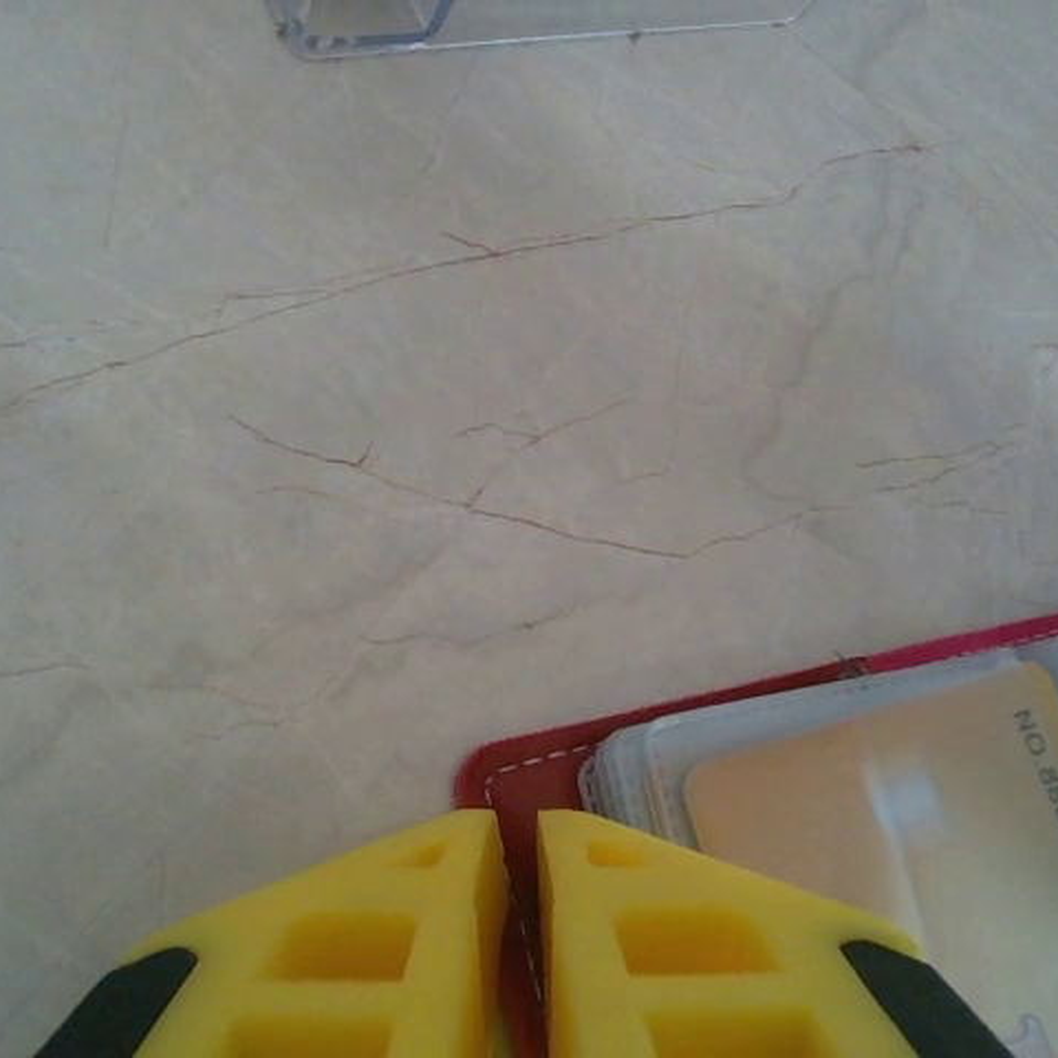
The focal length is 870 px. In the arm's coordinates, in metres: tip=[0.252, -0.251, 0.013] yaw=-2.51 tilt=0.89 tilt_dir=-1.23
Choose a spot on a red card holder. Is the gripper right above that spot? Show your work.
Red card holder: at (532, 765)
Spot straight below the gripper: (500, 860)
Error right in the picture ~ 0.004 m
Error up in the picture ~ 0.011 m
Picture right, in the arm's axes = (cos(yaw), sin(yaw)) = (cos(-2.51), sin(-2.51)) = (-0.807, -0.590)
Picture up, in the arm's axes = (-sin(yaw), cos(yaw)) = (0.590, -0.807)
Move = error right * picture right + error up * picture up = 0.004 * (-0.807, -0.590) + 0.011 * (0.590, -0.807) = (0.003, -0.011) m
Goal = tip + move = (0.252, -0.251) + (0.003, -0.011) = (0.255, -0.262) m
Distance to move = sqrt(0.003**2 + (-0.011)**2) = 0.011 m
Lined up (within 0.02 m)? 0.011 < 0.02, so yes
